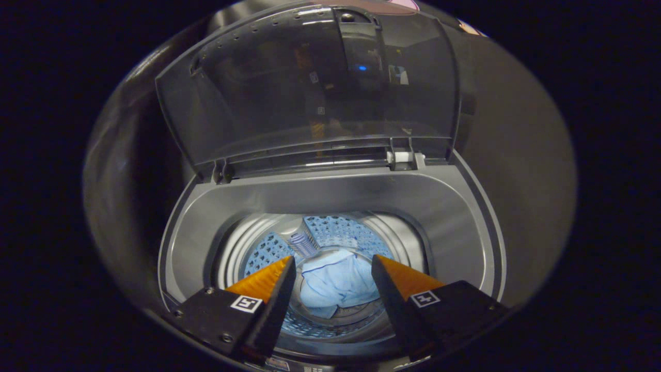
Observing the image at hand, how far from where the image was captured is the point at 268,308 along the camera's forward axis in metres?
0.065

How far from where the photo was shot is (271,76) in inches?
4.39

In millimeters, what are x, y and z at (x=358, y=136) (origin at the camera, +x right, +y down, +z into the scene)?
(24, -67, 166)

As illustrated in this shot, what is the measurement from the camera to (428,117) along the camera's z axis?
0.445 feet

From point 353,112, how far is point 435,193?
11.9cm

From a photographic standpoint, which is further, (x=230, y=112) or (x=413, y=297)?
(x=230, y=112)

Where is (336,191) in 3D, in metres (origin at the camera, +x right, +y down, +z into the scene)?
(0.002, -0.001, 0.177)

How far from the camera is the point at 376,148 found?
17.0cm

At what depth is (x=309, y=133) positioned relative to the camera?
166mm

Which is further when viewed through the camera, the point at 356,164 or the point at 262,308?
the point at 356,164

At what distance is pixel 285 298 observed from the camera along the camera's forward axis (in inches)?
3.73

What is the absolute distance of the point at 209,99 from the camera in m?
0.119

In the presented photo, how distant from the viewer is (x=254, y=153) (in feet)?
0.600

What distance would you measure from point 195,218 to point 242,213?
0.071m

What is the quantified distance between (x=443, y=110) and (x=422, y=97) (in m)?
0.028

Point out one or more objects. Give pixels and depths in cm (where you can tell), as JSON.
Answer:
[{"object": "raised lid", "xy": [310, 88], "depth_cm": 12.6}, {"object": "drum", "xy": [330, 243]}, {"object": "light-blue garment", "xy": [338, 284]}, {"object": "transparent lid", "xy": [289, 98]}]

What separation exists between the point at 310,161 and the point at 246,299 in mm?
163

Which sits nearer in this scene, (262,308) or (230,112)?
(262,308)
